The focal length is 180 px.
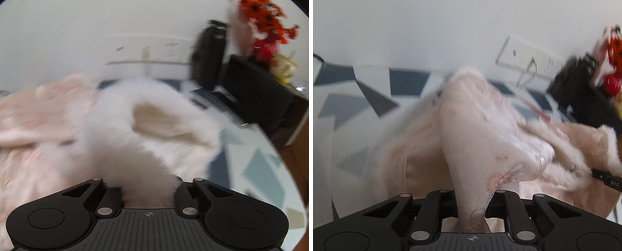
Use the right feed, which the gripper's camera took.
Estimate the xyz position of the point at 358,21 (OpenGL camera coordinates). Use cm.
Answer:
(-25.0, 24.3, -30.4)

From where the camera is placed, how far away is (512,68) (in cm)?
57.0

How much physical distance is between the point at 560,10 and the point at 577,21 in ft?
0.33

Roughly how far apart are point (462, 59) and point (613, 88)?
2.155 ft

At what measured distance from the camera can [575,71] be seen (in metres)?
0.59

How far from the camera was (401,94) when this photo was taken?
36.9 centimetres

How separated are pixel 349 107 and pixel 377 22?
207 mm

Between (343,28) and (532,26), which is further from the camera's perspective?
(532,26)

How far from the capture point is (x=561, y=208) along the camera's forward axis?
0.08m

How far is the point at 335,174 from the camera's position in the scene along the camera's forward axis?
19.6cm

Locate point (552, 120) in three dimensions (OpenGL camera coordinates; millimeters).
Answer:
(286, 21, -559)

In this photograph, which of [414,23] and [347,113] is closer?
[347,113]

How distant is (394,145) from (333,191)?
0.12 metres

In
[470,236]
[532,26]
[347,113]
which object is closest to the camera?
[470,236]

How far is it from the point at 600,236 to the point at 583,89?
2.487 feet

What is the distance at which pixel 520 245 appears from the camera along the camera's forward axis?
5.1cm

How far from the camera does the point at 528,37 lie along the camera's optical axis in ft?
1.62

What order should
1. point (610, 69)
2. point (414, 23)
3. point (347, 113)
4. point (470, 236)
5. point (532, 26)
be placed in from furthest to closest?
1. point (610, 69)
2. point (532, 26)
3. point (414, 23)
4. point (347, 113)
5. point (470, 236)

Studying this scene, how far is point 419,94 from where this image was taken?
39.1cm

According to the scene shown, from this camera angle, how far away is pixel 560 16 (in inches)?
17.85

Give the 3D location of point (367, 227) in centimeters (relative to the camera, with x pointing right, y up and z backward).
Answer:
(-4.1, -4.0, -5.6)

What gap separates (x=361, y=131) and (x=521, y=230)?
288 millimetres
